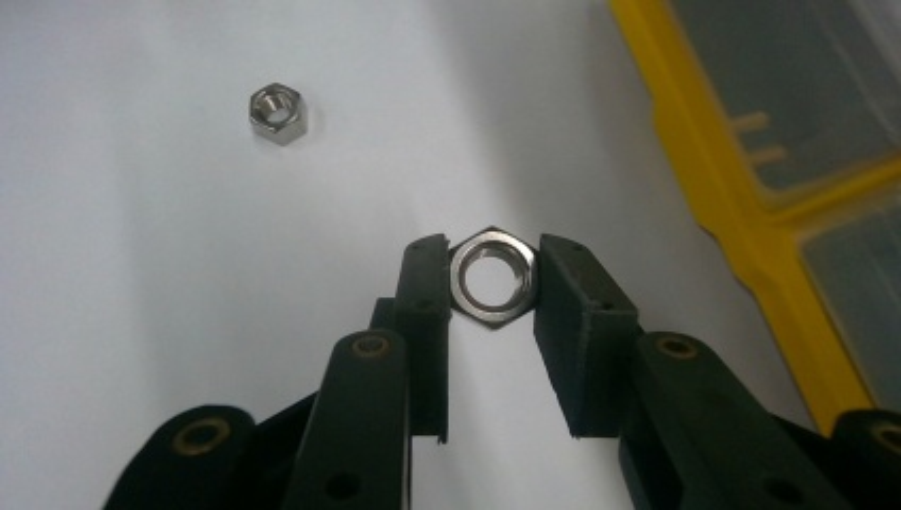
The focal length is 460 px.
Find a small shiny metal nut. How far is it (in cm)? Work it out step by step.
Pixel: (277, 100)
Endpoints: (265, 87), (291, 139)
Size in pixels = sqrt((291 - 265)**2 + (139 - 87)**2) = 58 px
Physical size ~ 2.3 cm
Depth = focal length * physical size / size in pixels = 460 * 2.3 / 58 = 18.2 cm
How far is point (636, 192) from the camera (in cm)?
19.7
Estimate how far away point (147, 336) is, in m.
0.171
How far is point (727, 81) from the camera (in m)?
0.172
